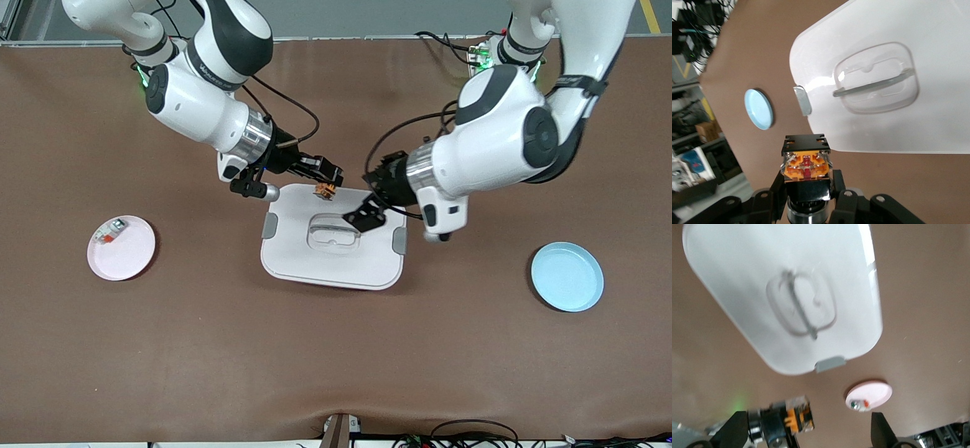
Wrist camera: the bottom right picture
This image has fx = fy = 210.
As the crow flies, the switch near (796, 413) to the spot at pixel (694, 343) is 450 millimeters.
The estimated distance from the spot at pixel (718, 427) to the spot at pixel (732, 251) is 831 millimeters.
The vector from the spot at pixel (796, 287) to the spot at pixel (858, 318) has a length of 126 millimeters.
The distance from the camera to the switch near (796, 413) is 232 millimeters.
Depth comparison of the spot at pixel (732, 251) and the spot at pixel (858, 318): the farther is the spot at pixel (858, 318).
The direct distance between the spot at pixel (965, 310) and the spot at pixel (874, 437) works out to 621 millimeters.
